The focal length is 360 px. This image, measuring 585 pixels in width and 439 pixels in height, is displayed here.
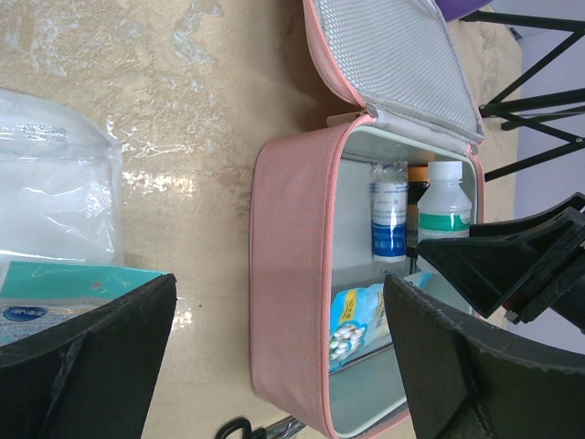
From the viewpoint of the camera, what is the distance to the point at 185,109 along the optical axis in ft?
0.767

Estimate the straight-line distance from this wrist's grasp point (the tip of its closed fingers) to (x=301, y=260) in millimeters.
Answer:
82

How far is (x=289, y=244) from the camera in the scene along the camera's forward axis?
0.238 m

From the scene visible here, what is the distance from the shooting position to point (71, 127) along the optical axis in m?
0.182

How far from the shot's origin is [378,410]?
0.276 metres

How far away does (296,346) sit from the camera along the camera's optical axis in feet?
0.761

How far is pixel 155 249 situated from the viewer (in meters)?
0.224

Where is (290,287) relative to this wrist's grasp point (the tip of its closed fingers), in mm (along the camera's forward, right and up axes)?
(88, 3, -19)

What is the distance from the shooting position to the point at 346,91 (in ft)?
0.759

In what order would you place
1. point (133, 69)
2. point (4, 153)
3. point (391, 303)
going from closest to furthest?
point (391, 303) → point (4, 153) → point (133, 69)

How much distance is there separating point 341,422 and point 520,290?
16.5cm

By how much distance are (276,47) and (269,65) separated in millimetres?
18

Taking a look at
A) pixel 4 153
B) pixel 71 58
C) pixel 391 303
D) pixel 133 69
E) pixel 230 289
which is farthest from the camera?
pixel 230 289

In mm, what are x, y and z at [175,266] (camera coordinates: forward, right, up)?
(234, -81, -29)

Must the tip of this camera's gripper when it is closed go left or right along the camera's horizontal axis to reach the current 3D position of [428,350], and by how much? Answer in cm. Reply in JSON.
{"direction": "right", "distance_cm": 4.5}

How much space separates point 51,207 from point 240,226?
0.408 ft

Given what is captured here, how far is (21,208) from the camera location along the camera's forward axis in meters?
0.163

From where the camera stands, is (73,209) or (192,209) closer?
(73,209)

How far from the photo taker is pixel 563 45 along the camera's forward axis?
1.544 feet

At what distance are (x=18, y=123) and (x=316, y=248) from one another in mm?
166

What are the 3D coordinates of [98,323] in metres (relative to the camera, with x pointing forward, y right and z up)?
(0.092, -0.052, -0.026)

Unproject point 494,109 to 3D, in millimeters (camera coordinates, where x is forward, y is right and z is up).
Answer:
(552, 306, 177)

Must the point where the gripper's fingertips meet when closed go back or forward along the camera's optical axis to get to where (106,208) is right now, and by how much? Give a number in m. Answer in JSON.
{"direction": "forward", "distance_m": 0.042}

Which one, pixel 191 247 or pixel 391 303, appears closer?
pixel 391 303

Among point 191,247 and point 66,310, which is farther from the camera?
point 191,247

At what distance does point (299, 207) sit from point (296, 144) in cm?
4.6

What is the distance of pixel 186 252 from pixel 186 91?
10.7 cm
